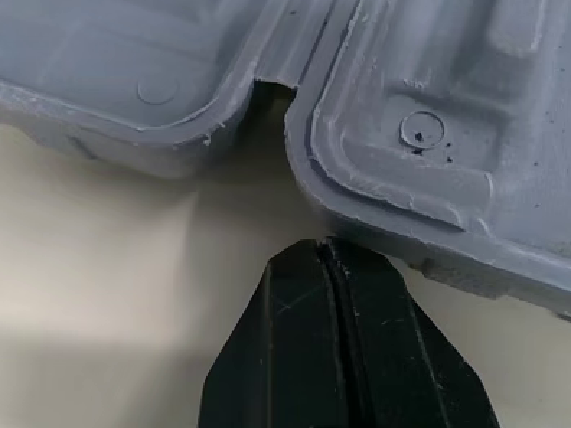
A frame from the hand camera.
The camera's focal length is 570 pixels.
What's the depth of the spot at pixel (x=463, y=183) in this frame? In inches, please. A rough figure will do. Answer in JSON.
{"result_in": 3}

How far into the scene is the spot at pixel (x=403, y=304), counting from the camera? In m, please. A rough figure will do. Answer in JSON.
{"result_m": 0.07}

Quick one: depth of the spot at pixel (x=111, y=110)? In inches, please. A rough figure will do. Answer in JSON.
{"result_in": 4}

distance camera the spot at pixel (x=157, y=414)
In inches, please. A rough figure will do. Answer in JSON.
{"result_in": 4}

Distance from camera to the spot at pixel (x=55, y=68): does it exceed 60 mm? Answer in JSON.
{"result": true}

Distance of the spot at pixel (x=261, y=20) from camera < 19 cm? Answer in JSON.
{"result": true}

